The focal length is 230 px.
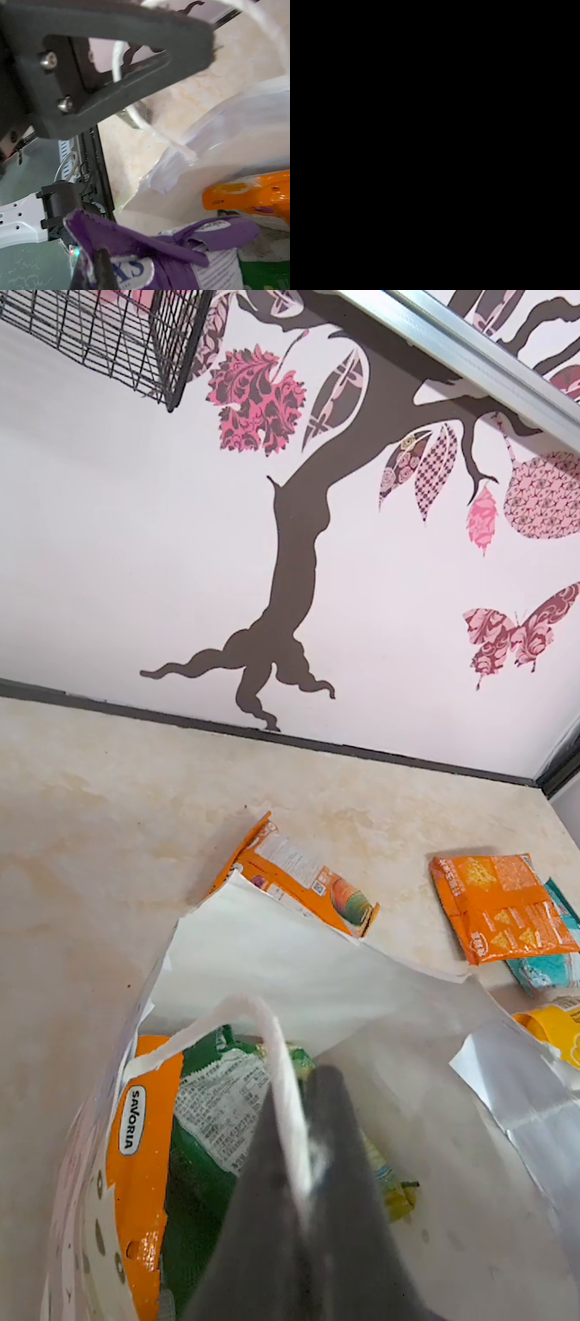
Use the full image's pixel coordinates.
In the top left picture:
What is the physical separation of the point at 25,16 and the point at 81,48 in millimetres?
38

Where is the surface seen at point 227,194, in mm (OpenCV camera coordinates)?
(77, 45, 255)

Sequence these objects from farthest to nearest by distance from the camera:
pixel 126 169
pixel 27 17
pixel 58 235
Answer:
pixel 126 169, pixel 58 235, pixel 27 17

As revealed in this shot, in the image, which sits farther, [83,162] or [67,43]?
[83,162]

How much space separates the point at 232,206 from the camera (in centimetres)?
25.6

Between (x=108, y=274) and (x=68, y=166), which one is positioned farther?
(x=68, y=166)

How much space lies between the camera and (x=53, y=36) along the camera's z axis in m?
0.088

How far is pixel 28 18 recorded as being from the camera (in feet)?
0.246

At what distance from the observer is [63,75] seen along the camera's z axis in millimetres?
97

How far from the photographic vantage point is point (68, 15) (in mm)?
76

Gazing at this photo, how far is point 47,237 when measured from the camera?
348 millimetres

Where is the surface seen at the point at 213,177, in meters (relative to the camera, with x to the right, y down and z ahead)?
(0.062, 0.028, 0.245)

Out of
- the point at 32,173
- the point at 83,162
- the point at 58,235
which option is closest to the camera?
the point at 58,235

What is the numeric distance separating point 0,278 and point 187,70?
2.323 ft

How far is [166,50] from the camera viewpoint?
0.289 ft

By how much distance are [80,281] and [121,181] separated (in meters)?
0.412

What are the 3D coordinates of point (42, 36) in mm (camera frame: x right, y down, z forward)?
(-39, -40, 80)

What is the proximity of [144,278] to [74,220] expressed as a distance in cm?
4.1

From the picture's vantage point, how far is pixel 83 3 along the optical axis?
0.078 meters

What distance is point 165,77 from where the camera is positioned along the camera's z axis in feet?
0.315

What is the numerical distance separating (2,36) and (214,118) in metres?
0.142

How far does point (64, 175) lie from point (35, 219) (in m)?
0.231
